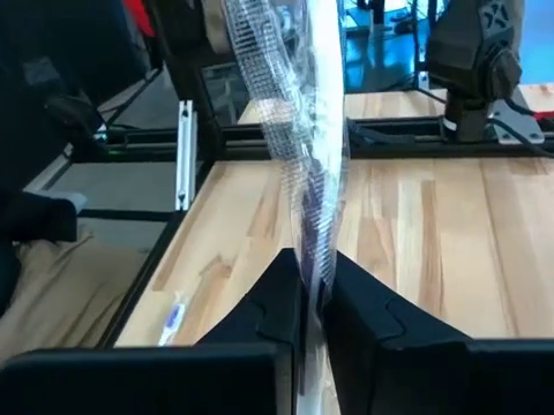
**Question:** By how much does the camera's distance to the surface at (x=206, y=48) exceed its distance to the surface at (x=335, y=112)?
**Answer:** 38.6 cm.

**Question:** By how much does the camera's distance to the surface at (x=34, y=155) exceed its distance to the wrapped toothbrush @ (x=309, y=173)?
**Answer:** 228.8 cm.

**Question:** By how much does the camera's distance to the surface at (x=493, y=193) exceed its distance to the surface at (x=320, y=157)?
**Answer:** 33.9 cm.

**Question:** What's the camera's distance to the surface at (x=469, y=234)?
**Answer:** 39.6 cm.

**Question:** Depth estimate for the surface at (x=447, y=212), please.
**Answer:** 42.4 cm.

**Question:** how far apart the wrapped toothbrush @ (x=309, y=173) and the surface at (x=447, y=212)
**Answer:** 38.2 cm.

